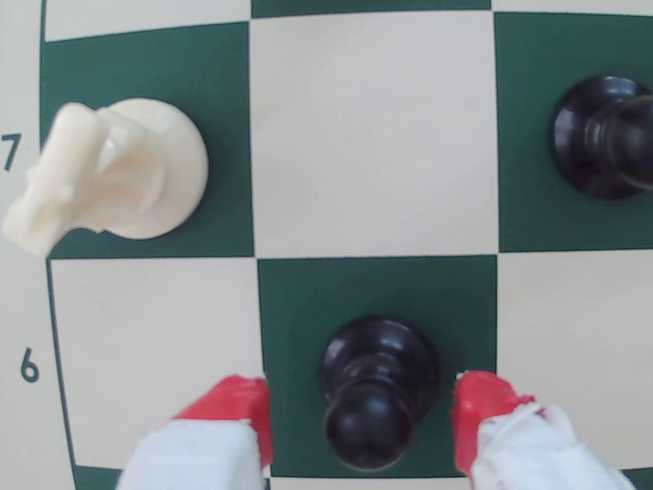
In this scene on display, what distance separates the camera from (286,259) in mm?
128

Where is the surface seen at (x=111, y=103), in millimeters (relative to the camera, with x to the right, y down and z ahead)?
(-35, -23, 128)

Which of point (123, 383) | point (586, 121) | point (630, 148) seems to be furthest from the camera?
point (123, 383)

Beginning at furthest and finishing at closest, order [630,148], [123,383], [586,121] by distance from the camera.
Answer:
[123,383] → [586,121] → [630,148]

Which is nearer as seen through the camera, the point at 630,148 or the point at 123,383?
the point at 630,148

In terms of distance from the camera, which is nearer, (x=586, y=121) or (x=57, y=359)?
(x=586, y=121)

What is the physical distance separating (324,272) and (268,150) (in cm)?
2.1

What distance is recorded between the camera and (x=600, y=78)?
11.6 centimetres

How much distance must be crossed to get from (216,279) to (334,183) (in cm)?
2.4

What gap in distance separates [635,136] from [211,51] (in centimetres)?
6.6

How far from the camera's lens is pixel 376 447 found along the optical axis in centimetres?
10.2

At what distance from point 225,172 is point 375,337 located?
34mm

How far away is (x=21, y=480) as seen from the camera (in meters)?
0.139

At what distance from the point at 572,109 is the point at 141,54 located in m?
0.067

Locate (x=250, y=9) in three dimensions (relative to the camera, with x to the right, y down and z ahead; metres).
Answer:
(-0.012, -0.036, 0.124)

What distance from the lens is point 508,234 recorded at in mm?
123

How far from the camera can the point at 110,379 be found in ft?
0.440

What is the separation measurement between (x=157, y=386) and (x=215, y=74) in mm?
52

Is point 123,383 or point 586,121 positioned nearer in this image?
point 586,121

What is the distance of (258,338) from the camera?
0.427 ft

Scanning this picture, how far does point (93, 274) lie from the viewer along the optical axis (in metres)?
0.132

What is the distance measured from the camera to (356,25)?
0.122 meters

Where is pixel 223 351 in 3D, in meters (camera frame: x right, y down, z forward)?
(-0.017, 0.017, 0.131)
